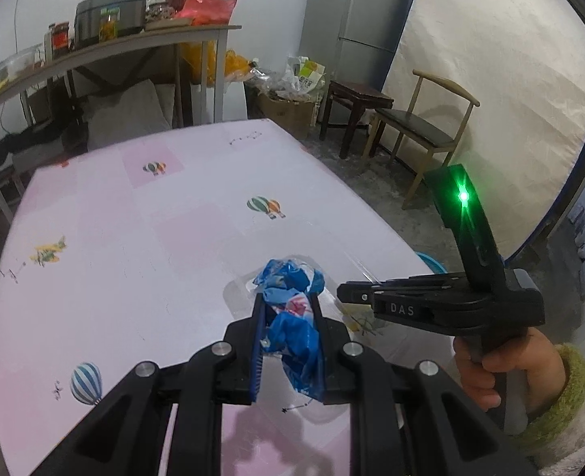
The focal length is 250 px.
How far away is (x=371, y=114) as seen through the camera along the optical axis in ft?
4.23

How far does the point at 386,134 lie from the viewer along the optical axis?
5.332 ft

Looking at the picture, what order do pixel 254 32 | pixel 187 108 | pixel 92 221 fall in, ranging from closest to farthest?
pixel 92 221 → pixel 187 108 → pixel 254 32

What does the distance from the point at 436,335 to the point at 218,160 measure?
41.1cm

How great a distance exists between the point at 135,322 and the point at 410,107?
162.0 centimetres

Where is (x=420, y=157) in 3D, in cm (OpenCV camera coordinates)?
(85.7, -54.1, 145.3)

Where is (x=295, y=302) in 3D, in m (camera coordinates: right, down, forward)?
(0.002, 0.029, 0.108)

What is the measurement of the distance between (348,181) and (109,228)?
121.2cm

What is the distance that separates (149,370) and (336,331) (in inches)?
2.70

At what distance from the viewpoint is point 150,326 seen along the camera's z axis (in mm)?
194

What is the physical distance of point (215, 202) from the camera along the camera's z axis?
1.068 feet

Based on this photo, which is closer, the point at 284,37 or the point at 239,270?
the point at 239,270

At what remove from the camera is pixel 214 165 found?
1.273 ft

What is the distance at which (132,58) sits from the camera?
3.461 feet

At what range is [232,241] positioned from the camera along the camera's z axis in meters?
0.28

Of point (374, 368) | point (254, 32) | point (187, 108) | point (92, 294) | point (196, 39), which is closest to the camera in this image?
point (374, 368)

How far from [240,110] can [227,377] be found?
5.772 ft

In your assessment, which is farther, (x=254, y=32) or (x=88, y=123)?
(x=254, y=32)

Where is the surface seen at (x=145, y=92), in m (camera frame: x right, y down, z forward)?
(-0.782, -0.794, 1.002)

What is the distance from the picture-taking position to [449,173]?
4.74 inches

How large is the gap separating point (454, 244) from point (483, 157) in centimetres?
54.4

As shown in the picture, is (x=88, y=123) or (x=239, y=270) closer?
(x=239, y=270)

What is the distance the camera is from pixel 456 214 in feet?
0.39
